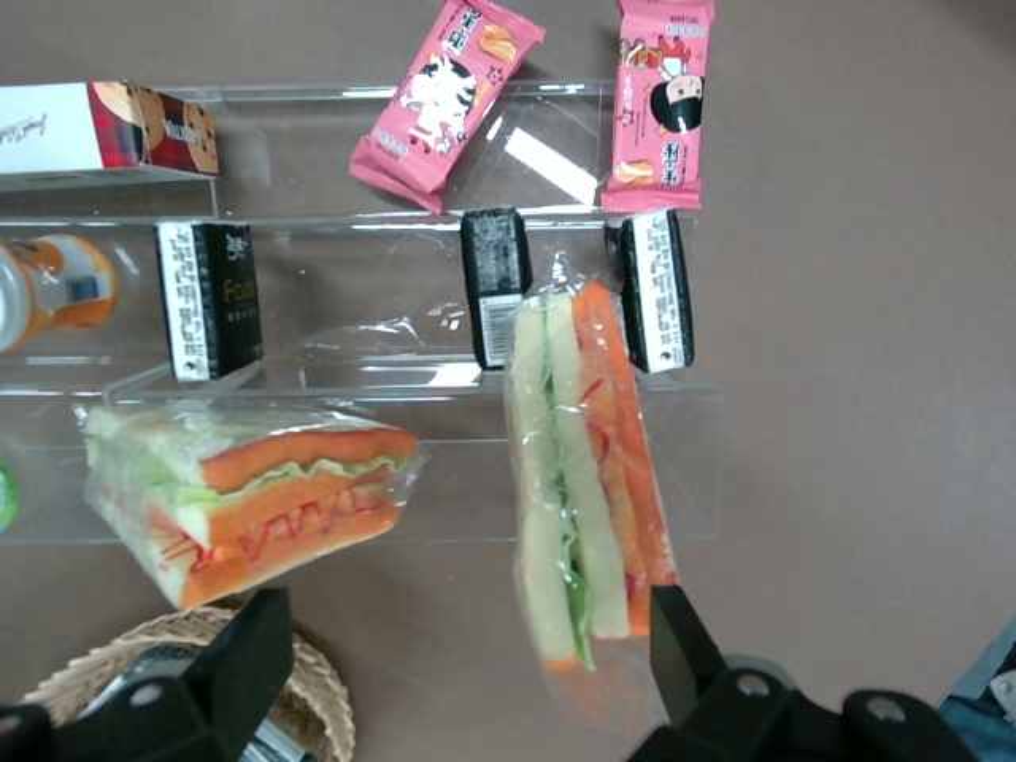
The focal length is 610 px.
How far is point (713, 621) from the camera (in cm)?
47.4
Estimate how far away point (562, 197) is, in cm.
40.8
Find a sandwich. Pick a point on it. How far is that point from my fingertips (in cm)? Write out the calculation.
Where the fingertips would meet: pixel (476, 592), depth ≈ 15.5 cm
Sandwich: pixel (594, 554), depth ≈ 20.6 cm
Forward = object depth − fingertip depth = 20.6 − 15.5 = 5.1 cm
Right of the fingertips ≈ 3.7 cm
Down from the fingertips ≈ 0.5 cm
Straight-line distance = √(forward² + right² + down²) = √(5.1² + 3.7² + 0.5²) = 6.3 cm
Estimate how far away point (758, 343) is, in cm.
43.0
